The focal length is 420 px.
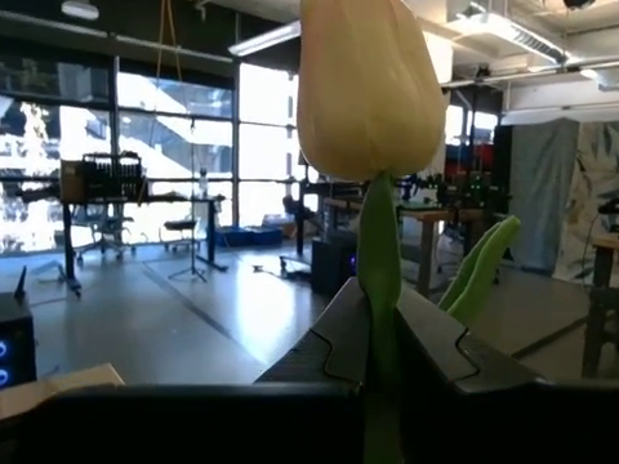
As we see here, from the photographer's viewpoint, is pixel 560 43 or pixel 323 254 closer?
pixel 323 254

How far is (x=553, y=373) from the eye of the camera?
236.6 cm

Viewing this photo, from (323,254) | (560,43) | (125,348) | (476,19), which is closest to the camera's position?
(125,348)

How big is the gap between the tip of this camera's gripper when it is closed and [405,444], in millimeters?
37

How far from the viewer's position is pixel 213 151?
5.247m

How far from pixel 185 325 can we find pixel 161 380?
2.433 ft

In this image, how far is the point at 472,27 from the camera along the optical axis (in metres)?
4.429

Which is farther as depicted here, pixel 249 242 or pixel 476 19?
pixel 249 242

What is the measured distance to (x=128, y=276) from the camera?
4.147 m

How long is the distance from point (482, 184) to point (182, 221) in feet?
10.669

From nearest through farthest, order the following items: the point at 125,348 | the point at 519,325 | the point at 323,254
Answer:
the point at 125,348 < the point at 519,325 < the point at 323,254

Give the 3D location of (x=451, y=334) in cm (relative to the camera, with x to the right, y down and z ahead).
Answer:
(2.5, 1.8, 7.1)

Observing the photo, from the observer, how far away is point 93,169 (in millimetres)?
3682

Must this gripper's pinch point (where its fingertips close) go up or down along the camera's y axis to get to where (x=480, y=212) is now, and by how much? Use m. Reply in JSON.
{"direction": "up", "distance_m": 0.184}

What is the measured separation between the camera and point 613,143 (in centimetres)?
359.0

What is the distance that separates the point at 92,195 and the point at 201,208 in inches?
56.48

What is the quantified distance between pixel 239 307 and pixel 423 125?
3.403 metres

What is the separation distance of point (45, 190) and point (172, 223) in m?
1.208

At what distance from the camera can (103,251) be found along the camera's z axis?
5060mm

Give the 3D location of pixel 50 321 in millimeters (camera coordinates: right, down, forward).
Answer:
(-1809, 630, 3066)

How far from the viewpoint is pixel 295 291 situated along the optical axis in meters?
3.754

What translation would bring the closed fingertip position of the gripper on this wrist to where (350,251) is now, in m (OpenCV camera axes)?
(0.326, 0.149, 3.395)

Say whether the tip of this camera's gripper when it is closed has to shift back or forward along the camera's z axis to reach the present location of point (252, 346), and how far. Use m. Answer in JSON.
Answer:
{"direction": "forward", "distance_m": 2.600}

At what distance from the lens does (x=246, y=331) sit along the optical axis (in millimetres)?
2911

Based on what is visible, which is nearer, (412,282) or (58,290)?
(412,282)

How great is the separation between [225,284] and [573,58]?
491.3 cm

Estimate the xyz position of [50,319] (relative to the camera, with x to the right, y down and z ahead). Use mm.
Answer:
(-1825, 617, 3092)
